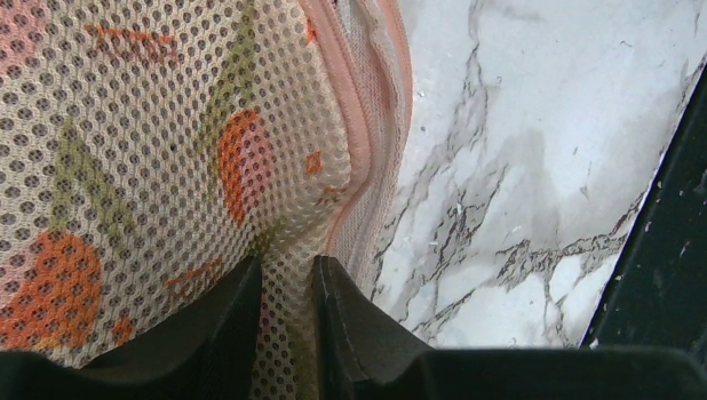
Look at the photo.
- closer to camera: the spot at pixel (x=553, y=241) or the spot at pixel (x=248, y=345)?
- The spot at pixel (x=248, y=345)
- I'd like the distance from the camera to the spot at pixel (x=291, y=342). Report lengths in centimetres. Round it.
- 14 centimetres
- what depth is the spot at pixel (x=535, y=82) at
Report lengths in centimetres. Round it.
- 17 centimetres
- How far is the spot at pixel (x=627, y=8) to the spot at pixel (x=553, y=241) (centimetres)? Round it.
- 8 centimetres
